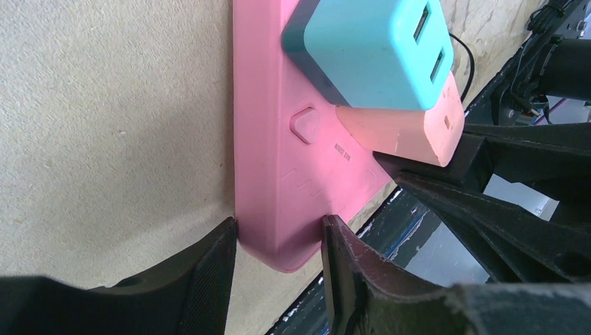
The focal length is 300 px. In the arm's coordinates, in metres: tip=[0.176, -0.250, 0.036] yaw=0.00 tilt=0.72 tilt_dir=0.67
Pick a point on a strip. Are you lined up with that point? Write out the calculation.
Strip: pixel (279, 139)
Where the gripper would land if lowered vertically: (284, 219)
Offset right in the picture ≈ -0.010 m
Offset up in the picture ≈ 0.046 m
Picture right, in the arm's axes = (cos(yaw), sin(yaw)) = (cos(0.00), sin(0.00)) = (1.000, 0.000)
Picture up, in the arm's axes = (-sin(yaw), cos(yaw)) = (0.000, 1.000)
Move = offset right × picture right + offset up × picture up = -0.010 × (1.000, 0.000) + 0.046 × (0.000, 1.000) = (-0.010, 0.046) m
Goal = tip + move = (0.176, -0.250) + (-0.010, 0.046) = (0.166, -0.204) m
Distance to move = √((-0.010)² + 0.046²) = 0.047 m
Lined up (within 0.02 m)? 0.047 ≥ 0.02, so no
